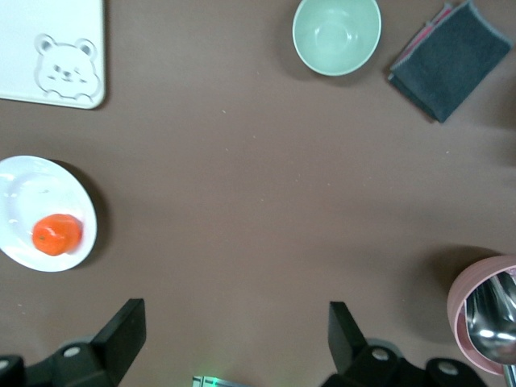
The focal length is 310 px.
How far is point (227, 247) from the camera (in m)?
0.581
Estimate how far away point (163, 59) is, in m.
0.508
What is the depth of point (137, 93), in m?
0.526
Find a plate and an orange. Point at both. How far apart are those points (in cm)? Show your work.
Plate: at (38, 189), depth ≈ 57.8 cm
Orange: at (58, 233), depth ≈ 54.5 cm
Offset across the image ≈ 9.9 cm
Depth offset = 57.8 - 54.5 = 3.3 cm
Total distance = sqrt(offset across the image^2 + depth offset^2) = sqrt(9.9^2 + 3.3^2) = 10.4 cm
